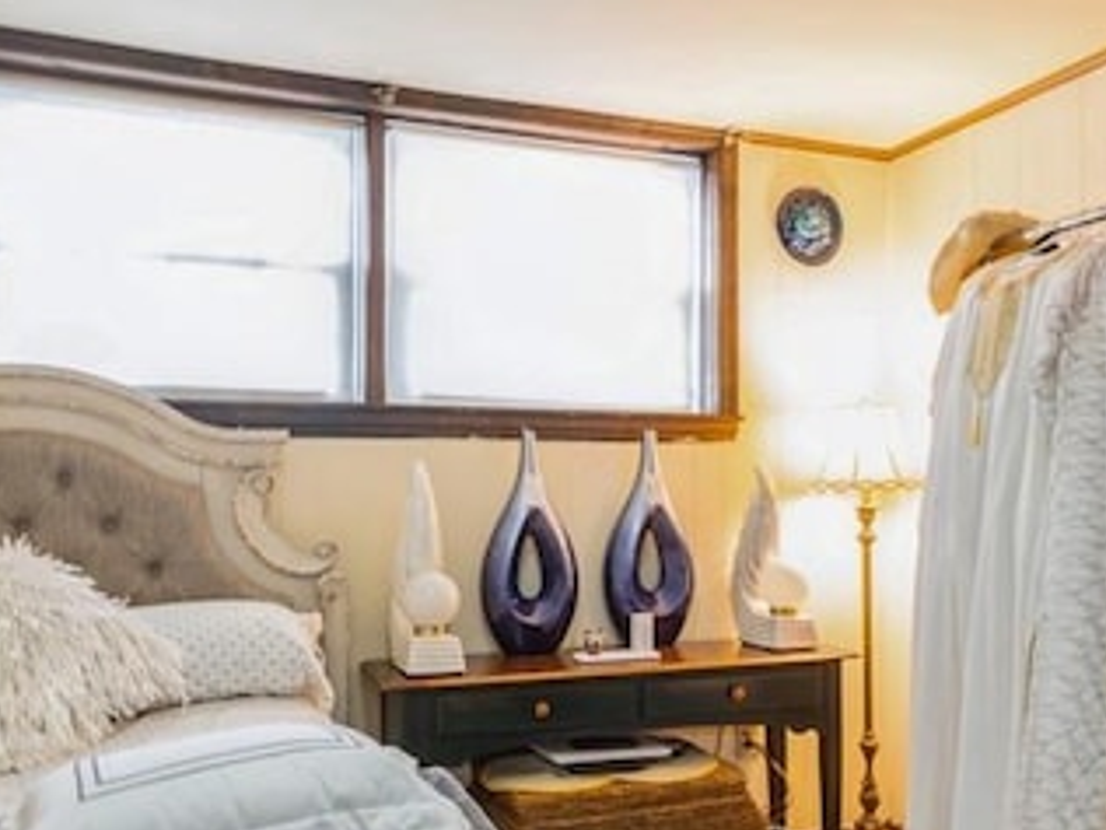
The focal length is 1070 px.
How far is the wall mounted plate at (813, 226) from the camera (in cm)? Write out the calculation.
Endpoints: (808, 185), (808, 266)
Physical span ≈ 24.6 cm
Span in the image = 266 - 185 = 81 px
Distance from the camera = focal length · physical span / span in the image = 1070 · 24.6 / 81 = 325.0 cm
